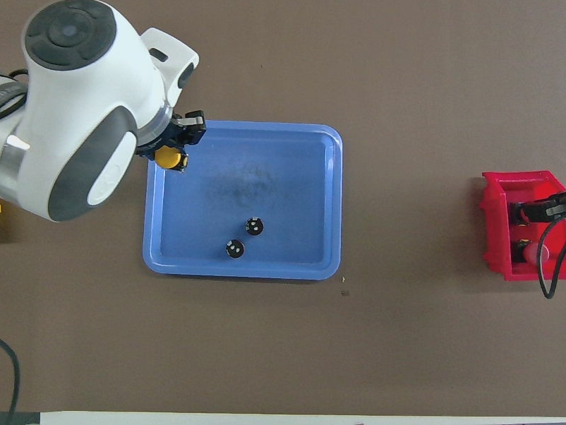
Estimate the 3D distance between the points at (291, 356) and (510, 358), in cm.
37.1
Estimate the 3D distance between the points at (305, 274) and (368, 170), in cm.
21.4
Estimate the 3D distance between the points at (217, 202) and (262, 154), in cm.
11.8
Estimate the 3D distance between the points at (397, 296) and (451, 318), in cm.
9.7
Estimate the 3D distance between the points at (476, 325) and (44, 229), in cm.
76.2
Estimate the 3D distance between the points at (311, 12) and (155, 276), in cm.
55.1
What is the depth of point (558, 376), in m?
0.82
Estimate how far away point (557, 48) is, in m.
0.89
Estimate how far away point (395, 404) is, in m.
0.81
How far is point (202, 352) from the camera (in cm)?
81.9
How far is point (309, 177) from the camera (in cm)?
85.2
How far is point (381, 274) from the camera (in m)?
0.84
